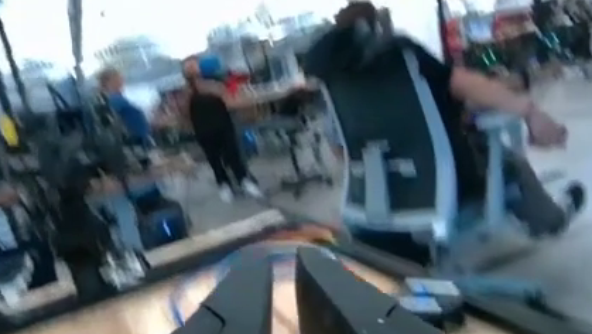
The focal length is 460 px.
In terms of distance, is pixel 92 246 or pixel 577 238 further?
pixel 577 238

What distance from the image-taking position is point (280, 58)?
17.333 ft

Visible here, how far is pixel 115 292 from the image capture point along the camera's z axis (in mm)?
708

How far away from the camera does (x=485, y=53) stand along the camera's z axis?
11.703 feet

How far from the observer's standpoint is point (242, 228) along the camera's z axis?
892mm

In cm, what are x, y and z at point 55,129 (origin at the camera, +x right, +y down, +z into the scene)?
(-33.9, -5.4, 60.6)

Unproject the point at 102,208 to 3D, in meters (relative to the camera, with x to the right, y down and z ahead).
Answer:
(-0.301, 0.064, 0.672)

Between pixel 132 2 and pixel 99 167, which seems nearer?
pixel 99 167

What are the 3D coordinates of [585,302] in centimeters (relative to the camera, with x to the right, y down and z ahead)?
(110.2, 52.2, 184.8)

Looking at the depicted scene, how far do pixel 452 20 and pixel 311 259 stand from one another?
14.348 feet

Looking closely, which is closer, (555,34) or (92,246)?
(92,246)

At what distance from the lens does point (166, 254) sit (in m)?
0.84

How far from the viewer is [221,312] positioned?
6.9 centimetres

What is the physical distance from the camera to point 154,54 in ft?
16.17

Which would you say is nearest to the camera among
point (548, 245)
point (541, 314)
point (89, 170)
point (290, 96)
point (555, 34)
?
point (541, 314)

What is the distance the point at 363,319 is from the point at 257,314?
0.02 metres

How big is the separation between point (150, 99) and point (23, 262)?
9.756 ft

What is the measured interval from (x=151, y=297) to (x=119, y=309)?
0.169 ft

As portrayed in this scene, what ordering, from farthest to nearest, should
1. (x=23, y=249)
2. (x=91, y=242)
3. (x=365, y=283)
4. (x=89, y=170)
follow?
(x=23, y=249), (x=91, y=242), (x=89, y=170), (x=365, y=283)

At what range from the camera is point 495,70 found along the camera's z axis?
3467mm

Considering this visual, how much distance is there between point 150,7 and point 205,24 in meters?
0.62

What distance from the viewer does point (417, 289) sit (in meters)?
0.48

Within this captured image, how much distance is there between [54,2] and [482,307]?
5065 mm
